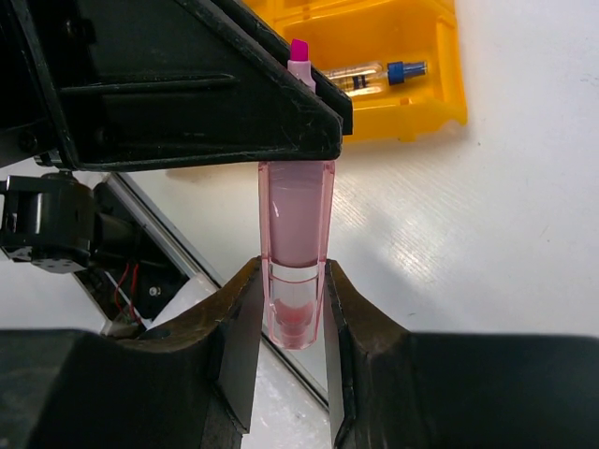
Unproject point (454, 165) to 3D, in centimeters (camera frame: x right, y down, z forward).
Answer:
(14.4, -5.6, 36.1)

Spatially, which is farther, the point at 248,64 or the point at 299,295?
the point at 299,295

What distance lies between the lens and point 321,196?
0.126 meters

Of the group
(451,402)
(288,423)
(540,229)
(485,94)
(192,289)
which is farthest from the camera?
(192,289)

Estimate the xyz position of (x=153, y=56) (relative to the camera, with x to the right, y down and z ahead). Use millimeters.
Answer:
(-44, -47, 104)

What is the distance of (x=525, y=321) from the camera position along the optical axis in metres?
0.310

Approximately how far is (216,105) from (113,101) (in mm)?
32

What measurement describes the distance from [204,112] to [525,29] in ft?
1.316

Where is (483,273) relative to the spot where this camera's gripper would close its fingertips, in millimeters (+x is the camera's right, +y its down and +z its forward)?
(164, 28, 180)

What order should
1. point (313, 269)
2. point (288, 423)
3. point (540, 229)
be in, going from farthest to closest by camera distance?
1. point (288, 423)
2. point (540, 229)
3. point (313, 269)

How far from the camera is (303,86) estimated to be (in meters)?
0.107

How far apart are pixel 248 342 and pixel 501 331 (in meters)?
0.285

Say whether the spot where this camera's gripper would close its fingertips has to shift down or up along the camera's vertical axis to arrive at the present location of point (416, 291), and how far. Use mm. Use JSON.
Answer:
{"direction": "down", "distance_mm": 46}

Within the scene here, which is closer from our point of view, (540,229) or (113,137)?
(113,137)

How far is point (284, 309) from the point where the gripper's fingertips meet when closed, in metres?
0.017

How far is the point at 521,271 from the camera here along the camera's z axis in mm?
320

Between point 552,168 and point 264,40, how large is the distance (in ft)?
1.055

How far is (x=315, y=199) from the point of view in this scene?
12.6 centimetres

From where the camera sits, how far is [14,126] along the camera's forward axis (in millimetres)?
101

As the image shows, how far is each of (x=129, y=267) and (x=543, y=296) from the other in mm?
434

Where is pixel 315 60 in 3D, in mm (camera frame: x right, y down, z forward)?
(9, -182, 412)

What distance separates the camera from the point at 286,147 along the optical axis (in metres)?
0.111

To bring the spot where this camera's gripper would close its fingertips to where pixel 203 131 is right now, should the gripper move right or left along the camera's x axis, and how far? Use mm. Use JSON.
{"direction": "left", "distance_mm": 26}

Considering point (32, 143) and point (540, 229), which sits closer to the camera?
point (32, 143)

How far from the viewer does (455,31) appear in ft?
1.182

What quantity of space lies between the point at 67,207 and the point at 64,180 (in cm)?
2.9

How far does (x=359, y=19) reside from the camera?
14.11 inches
